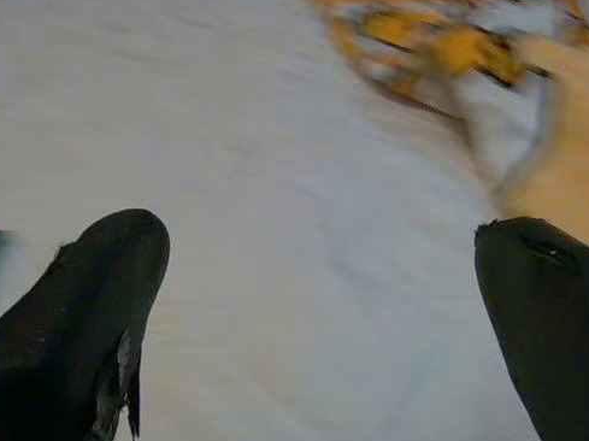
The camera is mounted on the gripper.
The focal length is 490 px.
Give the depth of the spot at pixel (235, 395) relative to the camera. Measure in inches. 12 in from the camera.
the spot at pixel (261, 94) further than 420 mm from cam Yes
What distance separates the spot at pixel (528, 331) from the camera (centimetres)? 8 cm from the camera.
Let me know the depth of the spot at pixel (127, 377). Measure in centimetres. Maybe 8 cm.
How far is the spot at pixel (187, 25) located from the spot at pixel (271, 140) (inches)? Around 13 in.
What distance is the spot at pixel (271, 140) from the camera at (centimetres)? Around 47 cm.
